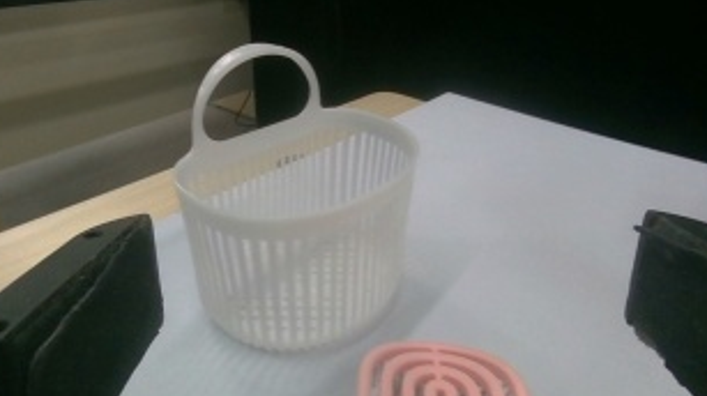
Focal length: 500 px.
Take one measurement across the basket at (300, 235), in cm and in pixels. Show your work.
True size ≈ 17.0 cm
Edges: (269, 351), (310, 62)
Size in the image = √((310 - 269)² + (351 - 62)²) = 292 px
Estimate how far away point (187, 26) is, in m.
1.521
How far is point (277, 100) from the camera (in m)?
1.395
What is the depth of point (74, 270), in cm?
6.7
